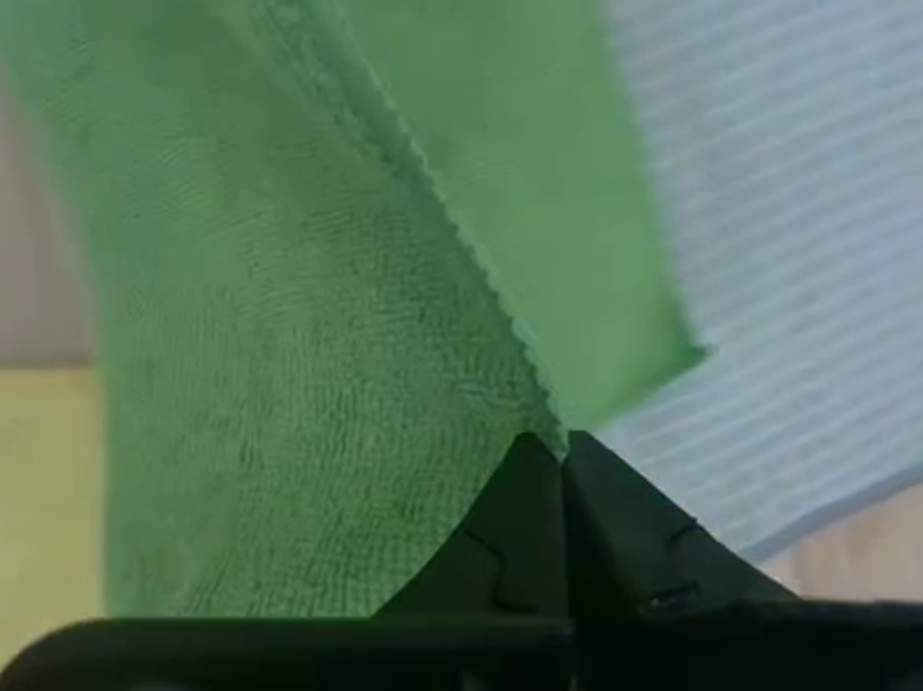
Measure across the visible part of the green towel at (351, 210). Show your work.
Actual size: about 15.5 cm
Edges: (89, 277), (632, 140)
Apparent size = sqrt((632 - 89)^2 + (277 - 140)^2) = 560 px
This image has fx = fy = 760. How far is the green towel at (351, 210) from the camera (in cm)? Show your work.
Distance from the camera = focal length * actual size / apparent size = 760 * 15.5 / 560 = 21.0 cm
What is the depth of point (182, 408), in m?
0.203
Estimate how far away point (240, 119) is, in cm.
19.6
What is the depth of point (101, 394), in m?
0.201
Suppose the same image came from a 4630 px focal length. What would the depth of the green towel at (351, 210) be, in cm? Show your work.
Distance from the camera = focal length * actual size / apparent size = 4630 * 15.5 / 560 = 128.2 cm
